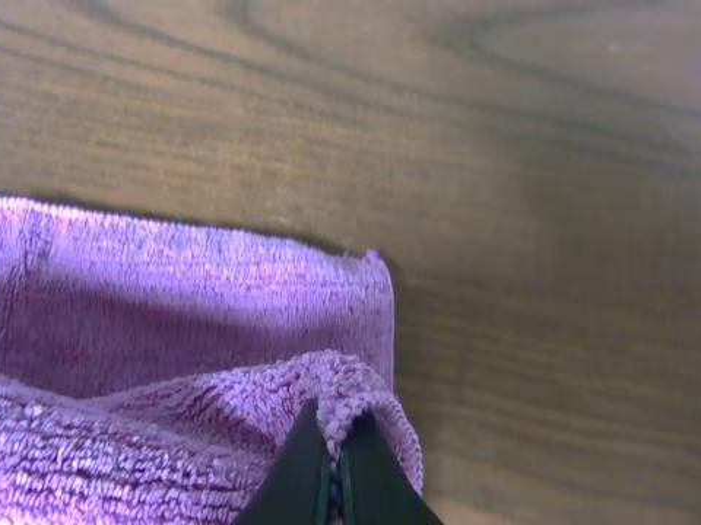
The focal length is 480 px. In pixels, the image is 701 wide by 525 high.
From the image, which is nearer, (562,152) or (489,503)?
(489,503)

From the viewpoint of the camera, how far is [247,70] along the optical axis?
0.678 ft

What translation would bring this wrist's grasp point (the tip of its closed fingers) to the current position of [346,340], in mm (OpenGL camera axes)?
(3, 7, -74)

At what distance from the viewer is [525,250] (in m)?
0.188

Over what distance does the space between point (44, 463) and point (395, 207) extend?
14.1 centimetres

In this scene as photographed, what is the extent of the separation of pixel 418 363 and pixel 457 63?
5.22 inches

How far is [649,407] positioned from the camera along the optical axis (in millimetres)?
173

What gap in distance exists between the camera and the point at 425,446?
0.167 meters

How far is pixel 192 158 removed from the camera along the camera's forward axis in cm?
19.4

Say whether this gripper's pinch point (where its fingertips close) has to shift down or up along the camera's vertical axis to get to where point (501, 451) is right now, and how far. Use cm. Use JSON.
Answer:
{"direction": "down", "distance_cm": 3.2}

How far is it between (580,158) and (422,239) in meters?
0.076

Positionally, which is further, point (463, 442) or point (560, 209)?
point (560, 209)

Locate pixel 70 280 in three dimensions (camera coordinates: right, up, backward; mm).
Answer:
(-104, -7, -170)

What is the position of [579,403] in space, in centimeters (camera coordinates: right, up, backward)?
(8.2, -5.1, -17.3)

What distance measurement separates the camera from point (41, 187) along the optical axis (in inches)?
7.41

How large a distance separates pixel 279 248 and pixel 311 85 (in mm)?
77

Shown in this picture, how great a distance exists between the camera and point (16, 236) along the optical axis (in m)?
0.173

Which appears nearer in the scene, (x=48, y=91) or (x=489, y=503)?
(x=489, y=503)

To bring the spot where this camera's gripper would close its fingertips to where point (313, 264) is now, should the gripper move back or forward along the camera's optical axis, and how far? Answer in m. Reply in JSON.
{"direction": "forward", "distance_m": 0.081}

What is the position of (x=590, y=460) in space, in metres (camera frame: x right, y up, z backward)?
(0.083, -0.069, -0.168)

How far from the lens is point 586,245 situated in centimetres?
19.0

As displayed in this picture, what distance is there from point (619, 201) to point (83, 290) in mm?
211

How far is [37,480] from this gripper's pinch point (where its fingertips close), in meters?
0.077

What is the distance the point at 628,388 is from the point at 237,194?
0.539 ft

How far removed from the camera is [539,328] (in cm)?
18.0
